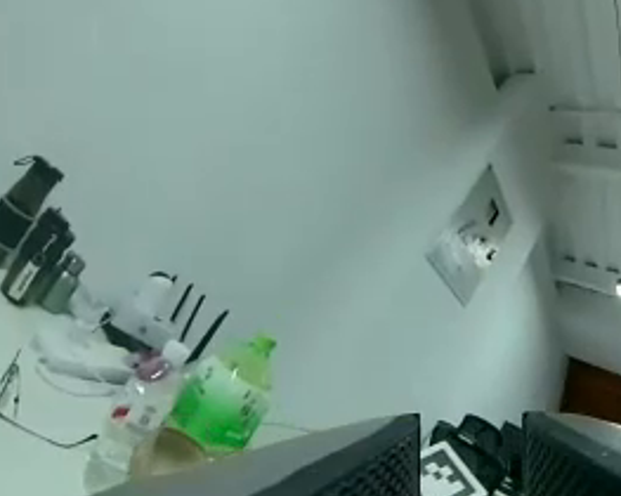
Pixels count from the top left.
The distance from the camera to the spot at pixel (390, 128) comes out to 1.42 m.
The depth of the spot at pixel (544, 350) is 2.99 m.
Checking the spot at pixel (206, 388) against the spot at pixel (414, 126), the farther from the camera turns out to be the spot at pixel (414, 126).
